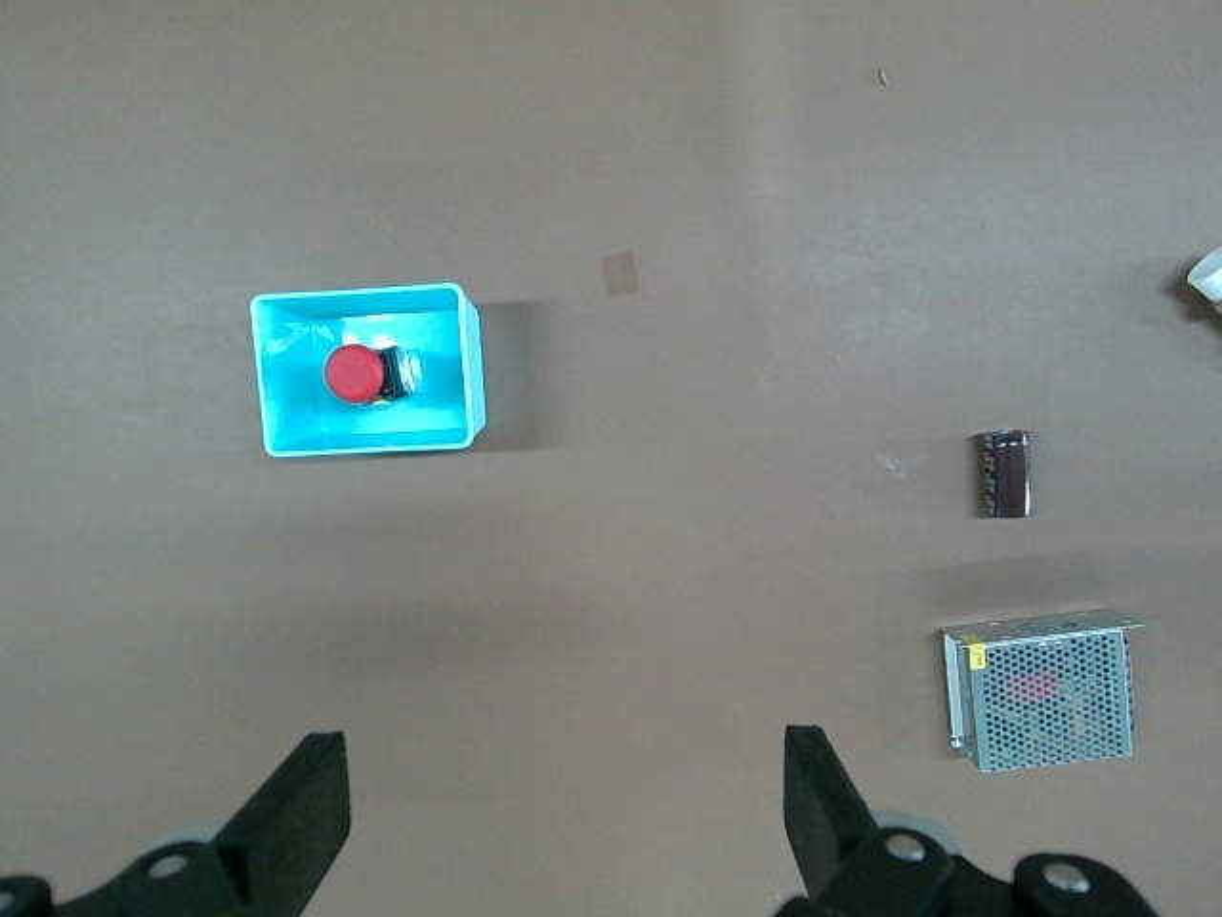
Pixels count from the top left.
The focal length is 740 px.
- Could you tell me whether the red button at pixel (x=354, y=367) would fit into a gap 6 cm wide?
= yes
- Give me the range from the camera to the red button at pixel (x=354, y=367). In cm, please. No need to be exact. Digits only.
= 48
